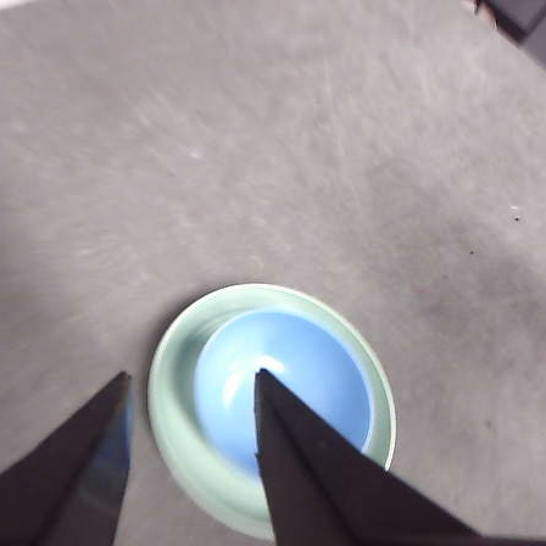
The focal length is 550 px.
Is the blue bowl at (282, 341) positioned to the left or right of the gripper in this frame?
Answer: Right.
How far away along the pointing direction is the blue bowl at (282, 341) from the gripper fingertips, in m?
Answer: 0.298 metres.
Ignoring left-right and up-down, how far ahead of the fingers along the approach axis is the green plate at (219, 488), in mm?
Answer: 219 millimetres.
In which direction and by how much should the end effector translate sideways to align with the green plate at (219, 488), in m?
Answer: Right 0.017 metres.
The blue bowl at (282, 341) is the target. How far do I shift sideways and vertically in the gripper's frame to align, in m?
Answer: Right 0.070 metres; down 0.157 metres.
